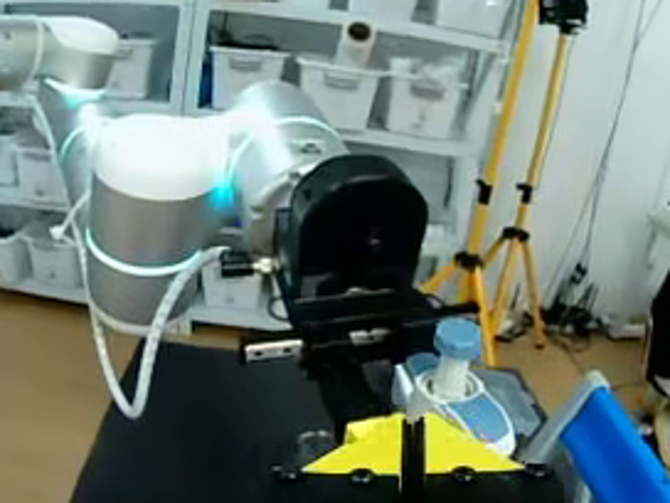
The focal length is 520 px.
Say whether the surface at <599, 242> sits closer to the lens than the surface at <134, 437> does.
no
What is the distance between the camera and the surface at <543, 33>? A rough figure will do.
2.2 m
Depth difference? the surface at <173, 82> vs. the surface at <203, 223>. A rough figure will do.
1.4 m
